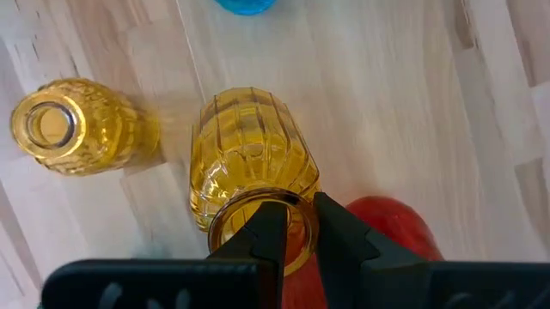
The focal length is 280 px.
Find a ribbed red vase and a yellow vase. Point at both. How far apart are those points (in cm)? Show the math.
Ribbed red vase: pixel (382, 211), depth ≈ 18.2 cm
Yellow vase: pixel (253, 164), depth ≈ 10.3 cm
Gap in the image plane ≈ 8.5 cm
Depth gap = 18.2 - 10.3 = 7.9 cm
Straight-line distance = √(gap in the image plane² + depth gap²) = √(8.5² + 7.9²) = 11.6 cm
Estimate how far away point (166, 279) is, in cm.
3.4
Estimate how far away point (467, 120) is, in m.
0.22
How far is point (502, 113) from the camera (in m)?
0.27
